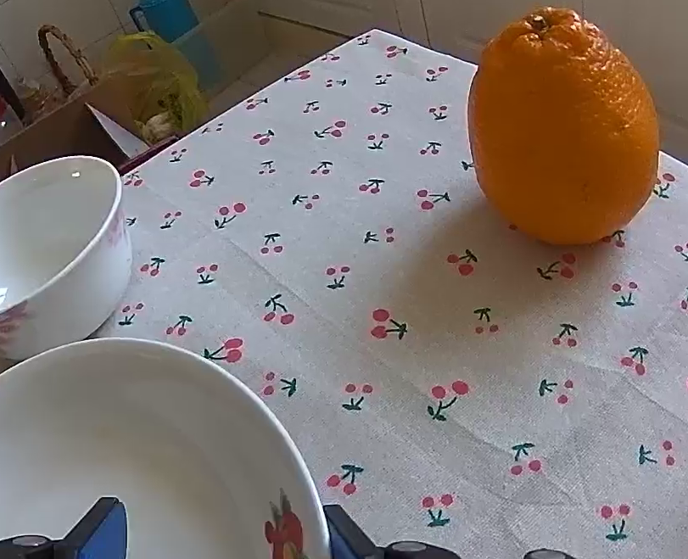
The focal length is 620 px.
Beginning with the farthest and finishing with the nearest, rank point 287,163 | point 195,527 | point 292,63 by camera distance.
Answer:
point 292,63 > point 287,163 > point 195,527

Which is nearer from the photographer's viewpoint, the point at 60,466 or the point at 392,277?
the point at 60,466

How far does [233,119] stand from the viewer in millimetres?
379

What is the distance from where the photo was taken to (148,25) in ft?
4.930

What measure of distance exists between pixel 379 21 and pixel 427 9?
17.5cm

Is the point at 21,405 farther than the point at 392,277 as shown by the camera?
No

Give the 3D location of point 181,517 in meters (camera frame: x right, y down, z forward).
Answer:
(-0.040, 0.059, 0.146)

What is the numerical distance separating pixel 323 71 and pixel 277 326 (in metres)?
0.207

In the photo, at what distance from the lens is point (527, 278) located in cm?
25.0

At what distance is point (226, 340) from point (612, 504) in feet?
0.535

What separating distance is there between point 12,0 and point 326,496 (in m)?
1.678

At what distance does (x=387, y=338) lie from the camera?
24.4 centimetres

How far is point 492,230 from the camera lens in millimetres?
273

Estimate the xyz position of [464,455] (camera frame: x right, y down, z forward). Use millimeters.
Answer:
(42, 57, 204)

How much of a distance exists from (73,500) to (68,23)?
1700 mm

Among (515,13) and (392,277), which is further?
(515,13)

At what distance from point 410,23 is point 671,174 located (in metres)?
1.087

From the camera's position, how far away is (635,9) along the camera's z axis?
2.622ft

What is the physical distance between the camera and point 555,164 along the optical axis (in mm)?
220

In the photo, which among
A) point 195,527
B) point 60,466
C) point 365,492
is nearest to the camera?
point 195,527

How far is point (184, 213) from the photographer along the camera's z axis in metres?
0.322

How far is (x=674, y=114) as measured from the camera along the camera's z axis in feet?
2.819

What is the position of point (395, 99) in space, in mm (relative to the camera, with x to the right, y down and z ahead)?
(32, -103, 354)
